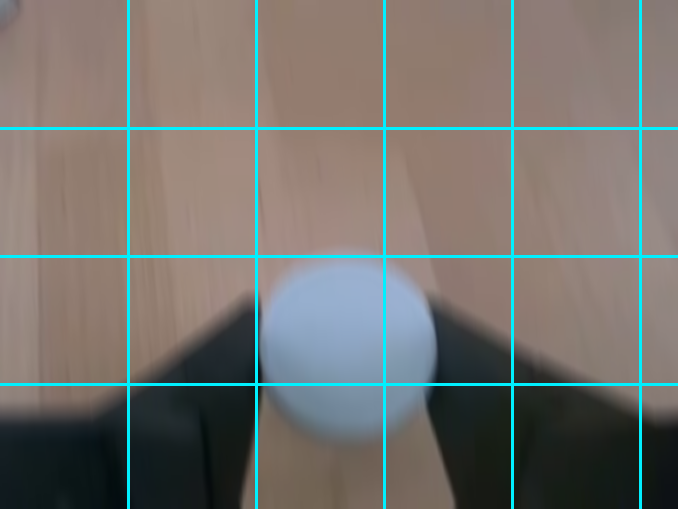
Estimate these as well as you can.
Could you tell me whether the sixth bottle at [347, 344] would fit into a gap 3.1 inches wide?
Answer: Yes
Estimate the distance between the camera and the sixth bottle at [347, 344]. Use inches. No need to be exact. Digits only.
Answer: 3
